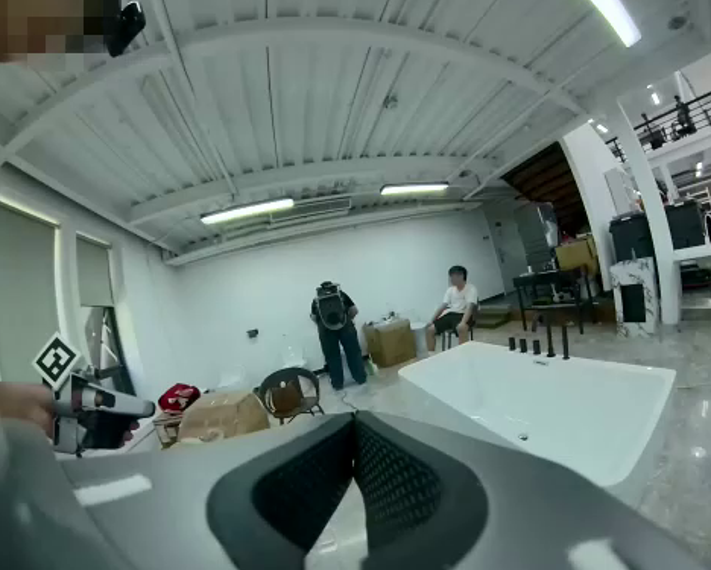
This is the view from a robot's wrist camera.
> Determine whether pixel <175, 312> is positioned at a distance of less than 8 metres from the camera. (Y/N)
Y
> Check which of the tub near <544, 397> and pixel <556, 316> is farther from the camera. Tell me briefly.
Pixel <556, 316>, by depth.
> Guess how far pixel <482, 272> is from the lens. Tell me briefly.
4.58 metres from the camera.
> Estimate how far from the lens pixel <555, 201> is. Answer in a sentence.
The camera is 3.33 metres from pixel <555, 201>.
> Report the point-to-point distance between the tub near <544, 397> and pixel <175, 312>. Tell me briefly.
Approximately 4.37 metres.
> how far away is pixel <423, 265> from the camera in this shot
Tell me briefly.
Roughly 4.30 metres from the viewpoint.
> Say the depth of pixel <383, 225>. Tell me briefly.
Approximately 4.25 metres.
